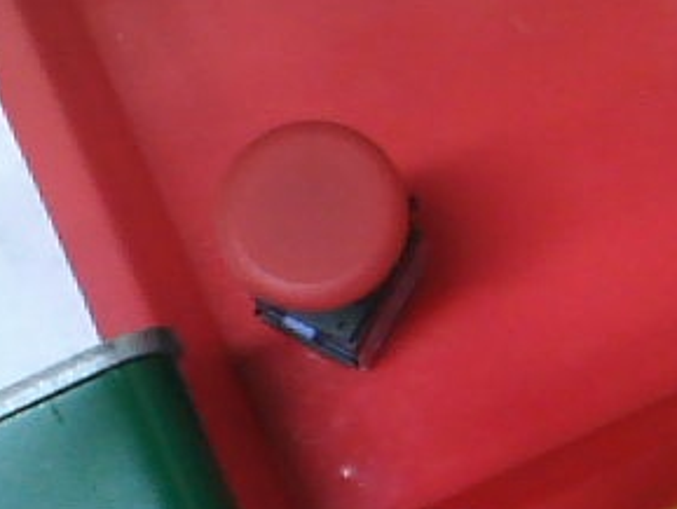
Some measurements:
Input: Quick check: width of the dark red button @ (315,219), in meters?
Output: 0.037 m
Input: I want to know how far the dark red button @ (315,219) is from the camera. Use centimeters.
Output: 22.4 cm
